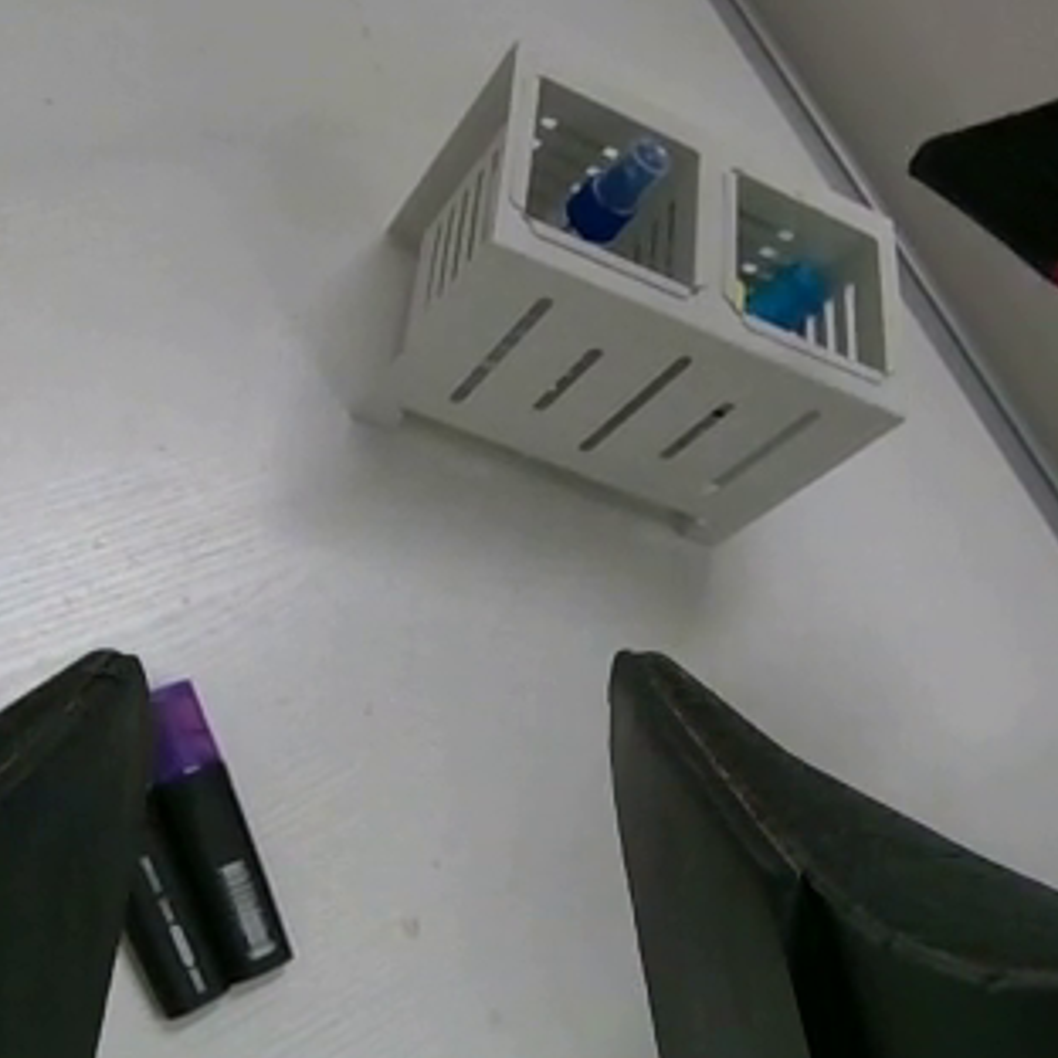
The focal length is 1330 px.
End to end, the white slotted organiser spans about 0.228 metres.
The white slotted organiser appears at a camera distance of 0.517 metres.
The white slotted organiser is approximately 0.149 metres in width.
